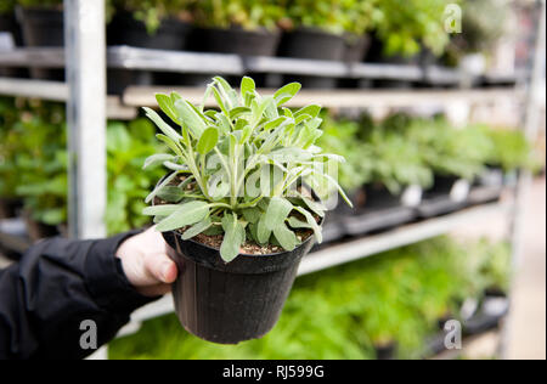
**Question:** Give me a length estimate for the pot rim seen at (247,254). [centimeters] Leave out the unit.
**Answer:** 13.7

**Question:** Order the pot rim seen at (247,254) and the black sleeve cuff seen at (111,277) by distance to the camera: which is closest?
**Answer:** pot rim

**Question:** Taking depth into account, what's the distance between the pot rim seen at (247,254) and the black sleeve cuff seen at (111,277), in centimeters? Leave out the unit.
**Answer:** 18.9

